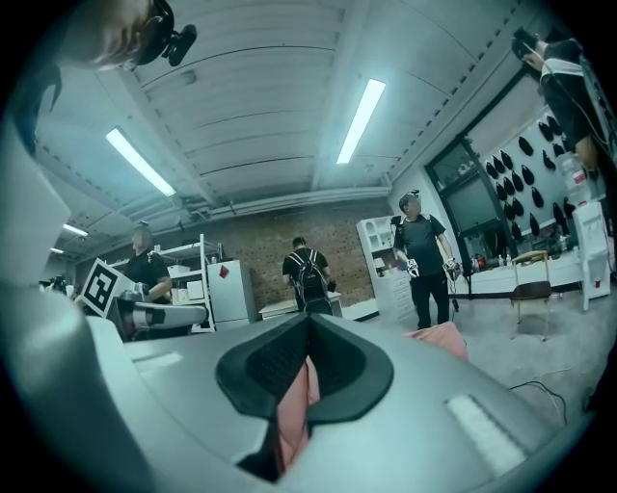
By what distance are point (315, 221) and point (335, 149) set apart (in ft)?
4.599

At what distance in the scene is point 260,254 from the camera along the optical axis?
8.658 ft

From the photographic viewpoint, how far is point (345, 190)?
2.707 metres

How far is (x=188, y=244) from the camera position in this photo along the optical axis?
6.342 feet

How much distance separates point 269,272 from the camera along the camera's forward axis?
2.577 m

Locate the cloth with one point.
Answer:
(291, 409)

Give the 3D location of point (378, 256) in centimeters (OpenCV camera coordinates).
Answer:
(132.4, 30.3, 269.6)

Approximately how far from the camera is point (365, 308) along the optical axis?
101.15 inches

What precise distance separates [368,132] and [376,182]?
5.279 feet

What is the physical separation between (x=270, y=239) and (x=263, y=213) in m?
0.574

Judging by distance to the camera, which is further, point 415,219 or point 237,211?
point 237,211

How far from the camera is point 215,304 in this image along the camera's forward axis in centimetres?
176.6

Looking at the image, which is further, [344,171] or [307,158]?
[344,171]

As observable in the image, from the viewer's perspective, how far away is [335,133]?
1.770 m

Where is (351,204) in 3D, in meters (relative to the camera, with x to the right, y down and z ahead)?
(0.904, -0.829, 3.144)

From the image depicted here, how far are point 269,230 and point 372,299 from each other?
2.462m

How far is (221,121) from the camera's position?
1.214 metres

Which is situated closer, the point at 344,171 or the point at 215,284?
the point at 215,284
